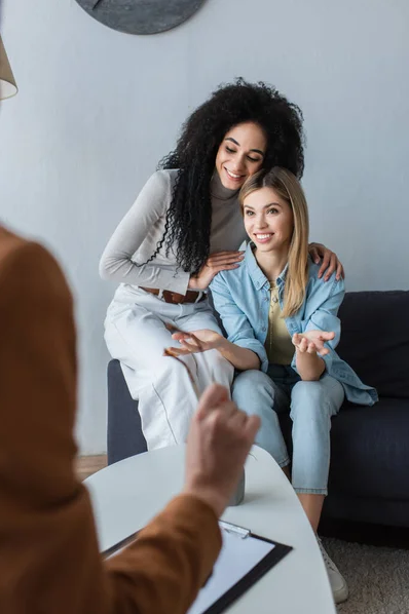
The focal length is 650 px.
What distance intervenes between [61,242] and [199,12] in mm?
980

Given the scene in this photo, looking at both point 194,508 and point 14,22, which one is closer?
point 194,508

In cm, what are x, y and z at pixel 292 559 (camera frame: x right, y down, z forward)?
(14, 39, 100)

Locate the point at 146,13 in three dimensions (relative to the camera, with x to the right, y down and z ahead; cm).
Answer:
(-21, -105, 231)

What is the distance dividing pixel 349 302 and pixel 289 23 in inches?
41.3

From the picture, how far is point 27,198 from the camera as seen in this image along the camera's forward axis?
7.79ft

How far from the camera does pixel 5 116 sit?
90.0 inches

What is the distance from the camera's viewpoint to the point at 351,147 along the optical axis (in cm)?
243

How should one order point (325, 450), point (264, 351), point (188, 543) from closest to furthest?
point (188, 543), point (325, 450), point (264, 351)

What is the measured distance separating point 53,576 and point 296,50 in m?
2.30

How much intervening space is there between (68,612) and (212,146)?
1756 mm

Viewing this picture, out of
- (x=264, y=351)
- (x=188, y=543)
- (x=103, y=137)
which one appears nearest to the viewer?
(x=188, y=543)

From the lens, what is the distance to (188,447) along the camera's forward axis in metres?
0.60

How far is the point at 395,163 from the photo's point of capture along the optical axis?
8.03 feet

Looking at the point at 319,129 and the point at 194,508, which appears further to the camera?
the point at 319,129

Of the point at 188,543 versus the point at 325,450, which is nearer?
the point at 188,543

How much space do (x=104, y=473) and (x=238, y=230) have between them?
3.50 feet

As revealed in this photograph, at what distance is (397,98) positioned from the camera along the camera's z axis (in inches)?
94.8

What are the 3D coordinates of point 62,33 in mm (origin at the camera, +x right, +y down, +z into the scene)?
(-505, -972, 2297)

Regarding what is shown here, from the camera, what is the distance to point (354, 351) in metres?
2.16

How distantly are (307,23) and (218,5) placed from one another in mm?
332

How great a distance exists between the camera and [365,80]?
7.86ft

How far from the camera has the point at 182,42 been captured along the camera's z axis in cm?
236
